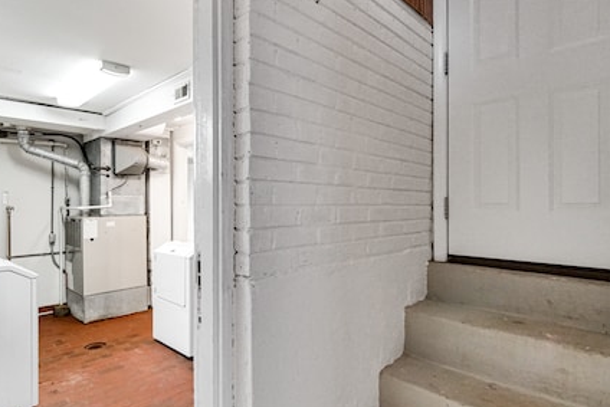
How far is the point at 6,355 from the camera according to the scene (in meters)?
2.25

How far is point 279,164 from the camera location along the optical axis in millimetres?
1289

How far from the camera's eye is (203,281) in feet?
3.92

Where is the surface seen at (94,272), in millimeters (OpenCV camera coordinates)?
(-2670, 871, 4378)

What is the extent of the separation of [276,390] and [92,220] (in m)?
4.09

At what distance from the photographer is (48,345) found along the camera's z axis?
3.55 metres

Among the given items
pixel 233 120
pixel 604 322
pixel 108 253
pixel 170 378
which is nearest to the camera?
pixel 233 120

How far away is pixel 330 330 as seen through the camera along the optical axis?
4.97 feet

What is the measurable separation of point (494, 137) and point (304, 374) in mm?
1646

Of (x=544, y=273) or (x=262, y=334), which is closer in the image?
(x=262, y=334)

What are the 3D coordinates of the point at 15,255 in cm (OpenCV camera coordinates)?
(-388, 69, 456)

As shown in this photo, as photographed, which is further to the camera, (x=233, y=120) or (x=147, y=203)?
(x=147, y=203)

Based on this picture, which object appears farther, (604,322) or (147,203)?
(147,203)

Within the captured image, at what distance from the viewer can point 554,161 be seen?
1.95m

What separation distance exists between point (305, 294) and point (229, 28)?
3.24ft

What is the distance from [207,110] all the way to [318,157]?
481 millimetres

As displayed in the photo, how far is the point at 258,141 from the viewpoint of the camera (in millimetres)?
1210

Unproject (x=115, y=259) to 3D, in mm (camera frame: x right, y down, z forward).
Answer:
(-2509, 740, 4603)

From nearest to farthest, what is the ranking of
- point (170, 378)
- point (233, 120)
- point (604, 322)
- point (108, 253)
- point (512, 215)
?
point (233, 120), point (604, 322), point (512, 215), point (170, 378), point (108, 253)

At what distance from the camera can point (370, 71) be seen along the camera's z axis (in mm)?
1777

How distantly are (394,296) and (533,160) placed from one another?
1.02 m

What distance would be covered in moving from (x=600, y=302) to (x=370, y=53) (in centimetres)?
155

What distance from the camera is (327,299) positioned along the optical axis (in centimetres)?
150
